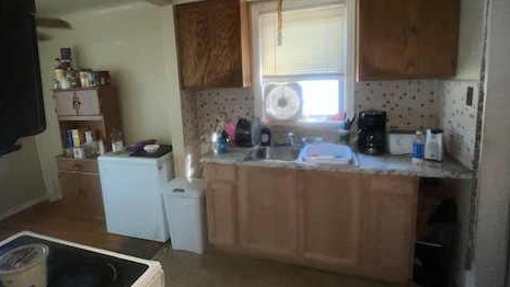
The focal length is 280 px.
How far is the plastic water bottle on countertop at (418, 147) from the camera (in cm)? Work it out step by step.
Edges: (418, 130), (417, 163)
Actual size ≈ 21.5 cm
Size in the image = √((418 − 417)² + (163 − 130)²) = 33 px
Distance = focal length × actual size ÷ size in the image = 280 × 21.5 ÷ 33 = 182.4 cm
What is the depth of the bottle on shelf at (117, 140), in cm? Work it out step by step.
Edges: (116, 127), (117, 153)
Actual size ≈ 26.8 cm
Size in the image = √((117 − 116)² + (153 − 127)²) = 26 px
Distance = focal length × actual size ÷ size in the image = 280 × 26.8 ÷ 26 = 288.6 cm
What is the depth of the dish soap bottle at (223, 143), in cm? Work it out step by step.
Edges: (222, 130), (222, 154)
Actual size ≈ 19.9 cm
Size in the image = 154 − 130 = 24 px
Distance = focal length × actual size ÷ size in the image = 280 × 19.9 ÷ 24 = 232.2 cm
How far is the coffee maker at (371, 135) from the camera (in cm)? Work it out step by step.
Edges: (372, 109), (371, 154)
Actual size ≈ 33.4 cm
Size in the image = √((372 − 371)² + (154 − 109)²) = 45 px
Distance = focal length × actual size ÷ size in the image = 280 × 33.4 ÷ 45 = 207.8 cm
